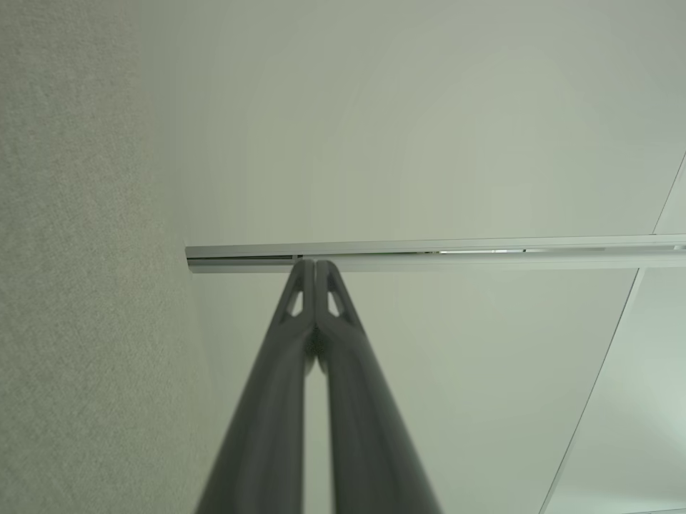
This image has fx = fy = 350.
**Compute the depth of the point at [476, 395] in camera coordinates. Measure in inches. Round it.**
36in.

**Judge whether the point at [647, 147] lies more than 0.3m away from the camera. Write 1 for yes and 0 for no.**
1

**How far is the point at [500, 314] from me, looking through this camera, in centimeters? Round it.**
It's 83cm away.

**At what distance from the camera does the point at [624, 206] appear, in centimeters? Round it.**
Estimated at 73cm.

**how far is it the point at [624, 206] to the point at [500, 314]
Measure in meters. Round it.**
approx 0.34m

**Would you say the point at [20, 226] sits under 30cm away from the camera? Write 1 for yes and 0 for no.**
1

